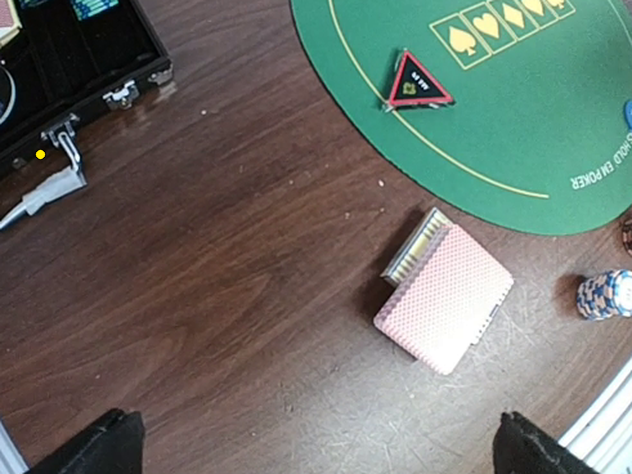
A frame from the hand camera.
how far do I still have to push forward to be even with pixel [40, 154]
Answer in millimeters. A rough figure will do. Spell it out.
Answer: Two hundred thirty-two millimetres.
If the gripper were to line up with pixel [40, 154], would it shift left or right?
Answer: Left.
